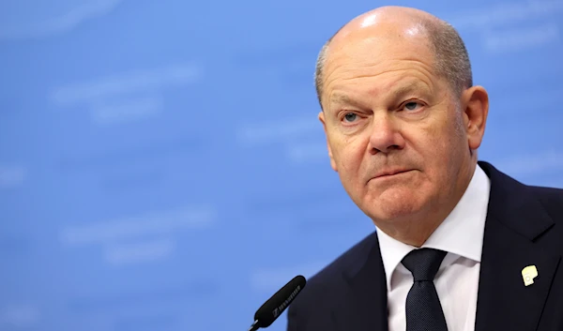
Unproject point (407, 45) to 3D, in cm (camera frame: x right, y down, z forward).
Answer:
(36, -35, 503)

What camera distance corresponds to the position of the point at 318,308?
5.73m

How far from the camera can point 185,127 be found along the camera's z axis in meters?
7.61

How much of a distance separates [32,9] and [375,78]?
341 centimetres

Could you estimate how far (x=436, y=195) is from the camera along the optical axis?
502 centimetres

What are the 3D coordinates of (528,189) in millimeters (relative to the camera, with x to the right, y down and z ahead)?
(767, 76, 5410)

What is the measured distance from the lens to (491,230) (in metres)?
5.14

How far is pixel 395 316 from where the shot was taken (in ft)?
17.4

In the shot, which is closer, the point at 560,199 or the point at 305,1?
the point at 560,199

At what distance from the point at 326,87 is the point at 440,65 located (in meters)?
0.43

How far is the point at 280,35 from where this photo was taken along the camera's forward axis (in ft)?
24.5

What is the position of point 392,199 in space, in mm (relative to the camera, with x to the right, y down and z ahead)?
(315, 96, 4945)

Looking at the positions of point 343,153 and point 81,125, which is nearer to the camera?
point 343,153

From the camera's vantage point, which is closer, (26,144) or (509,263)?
(509,263)

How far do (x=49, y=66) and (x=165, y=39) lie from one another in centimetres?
60

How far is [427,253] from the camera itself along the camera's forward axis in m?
5.18

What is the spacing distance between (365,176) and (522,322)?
637 millimetres

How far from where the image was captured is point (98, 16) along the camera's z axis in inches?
309

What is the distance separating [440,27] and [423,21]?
0.21 ft

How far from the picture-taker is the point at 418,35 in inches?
200

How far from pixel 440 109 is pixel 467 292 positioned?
0.54 metres
